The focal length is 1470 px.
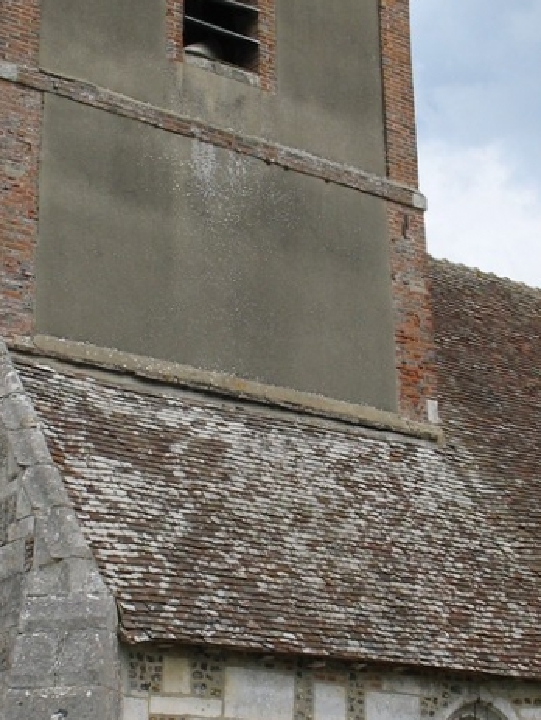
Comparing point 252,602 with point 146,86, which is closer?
point 252,602

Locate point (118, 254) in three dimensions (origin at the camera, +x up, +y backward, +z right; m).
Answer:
(0.93, -13.03, -1.34)

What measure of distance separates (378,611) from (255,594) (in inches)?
45.3

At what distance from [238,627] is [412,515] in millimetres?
3076

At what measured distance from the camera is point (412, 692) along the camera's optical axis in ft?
37.9

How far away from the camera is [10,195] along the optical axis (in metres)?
12.6

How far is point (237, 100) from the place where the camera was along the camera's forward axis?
47.7ft

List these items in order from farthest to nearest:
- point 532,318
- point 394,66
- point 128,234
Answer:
point 532,318, point 394,66, point 128,234

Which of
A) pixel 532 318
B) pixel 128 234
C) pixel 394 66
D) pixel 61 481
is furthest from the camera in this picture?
pixel 532 318

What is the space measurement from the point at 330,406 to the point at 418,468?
1.03 metres

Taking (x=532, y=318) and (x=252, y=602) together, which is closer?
(x=252, y=602)

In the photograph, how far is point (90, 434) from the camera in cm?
1158

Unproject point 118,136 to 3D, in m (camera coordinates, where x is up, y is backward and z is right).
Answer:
(2.03, -13.45, -1.38)

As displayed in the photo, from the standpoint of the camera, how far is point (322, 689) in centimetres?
1105

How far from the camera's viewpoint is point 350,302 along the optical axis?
1456cm

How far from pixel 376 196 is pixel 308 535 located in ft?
14.9

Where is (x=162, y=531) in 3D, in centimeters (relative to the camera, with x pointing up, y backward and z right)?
(-129, -1100, -81)

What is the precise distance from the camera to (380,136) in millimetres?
15587

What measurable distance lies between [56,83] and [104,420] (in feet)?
10.8

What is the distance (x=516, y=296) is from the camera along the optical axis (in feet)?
63.1

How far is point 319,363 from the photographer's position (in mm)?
14046

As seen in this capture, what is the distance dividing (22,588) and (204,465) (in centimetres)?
220

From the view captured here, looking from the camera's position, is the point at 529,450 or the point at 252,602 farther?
the point at 529,450
